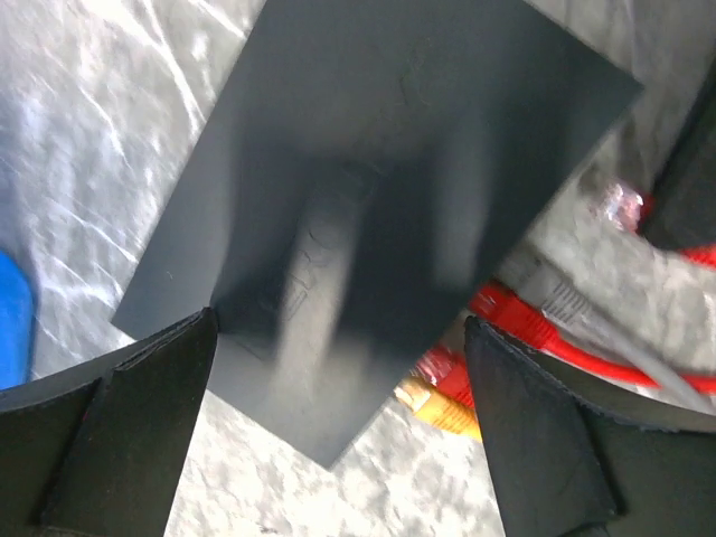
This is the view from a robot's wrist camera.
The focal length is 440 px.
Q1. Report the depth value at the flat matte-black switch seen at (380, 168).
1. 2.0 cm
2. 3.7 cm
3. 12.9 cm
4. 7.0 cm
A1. 3.

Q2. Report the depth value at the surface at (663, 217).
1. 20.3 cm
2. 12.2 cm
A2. 2.

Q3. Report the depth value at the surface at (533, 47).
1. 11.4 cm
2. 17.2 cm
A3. 1.

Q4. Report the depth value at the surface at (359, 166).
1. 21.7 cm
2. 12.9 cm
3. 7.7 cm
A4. 2.

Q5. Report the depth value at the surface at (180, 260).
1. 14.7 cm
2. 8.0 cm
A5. 1.

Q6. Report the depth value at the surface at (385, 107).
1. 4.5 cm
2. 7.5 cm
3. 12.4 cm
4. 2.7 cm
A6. 3.

